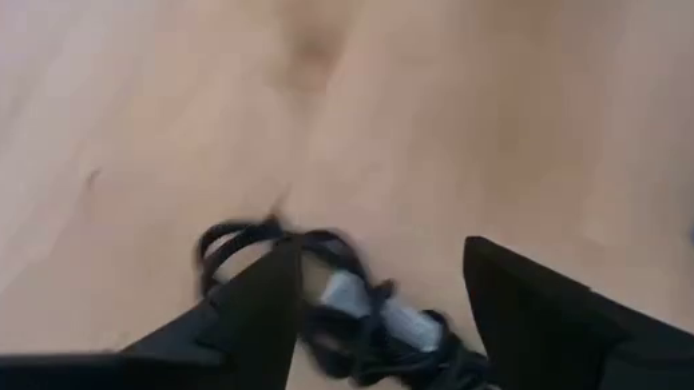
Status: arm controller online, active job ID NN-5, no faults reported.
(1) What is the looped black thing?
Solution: A bundled cable or cord
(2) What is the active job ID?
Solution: The active job ID is NN-5.
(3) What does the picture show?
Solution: A bundle of black cord with pale, whitish parts lies on a light wooden surface, with dark gripper fingers in front.
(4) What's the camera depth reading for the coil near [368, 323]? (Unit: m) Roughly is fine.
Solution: 0.18 m
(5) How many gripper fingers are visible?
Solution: Two fingers
